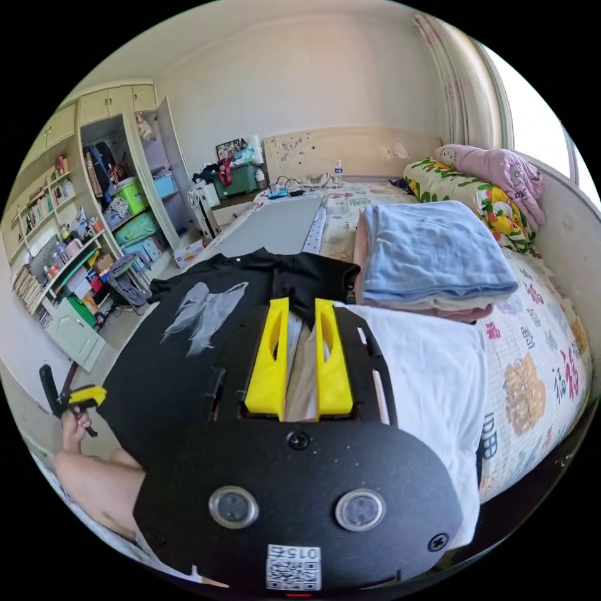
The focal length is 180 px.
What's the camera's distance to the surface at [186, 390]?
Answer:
338 millimeters
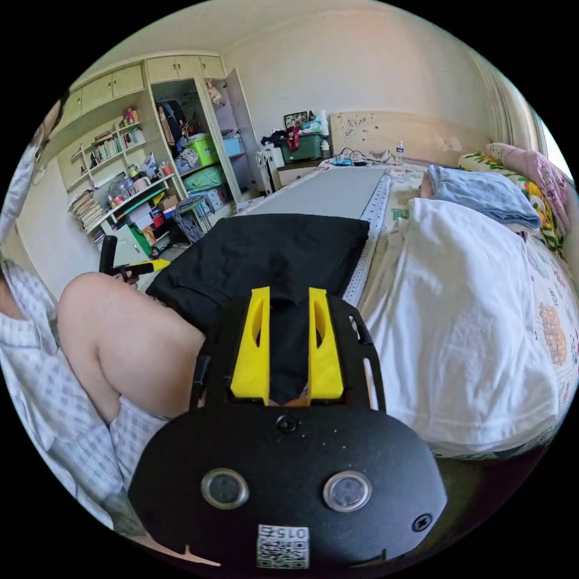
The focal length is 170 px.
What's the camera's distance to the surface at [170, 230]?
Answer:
2299 millimeters
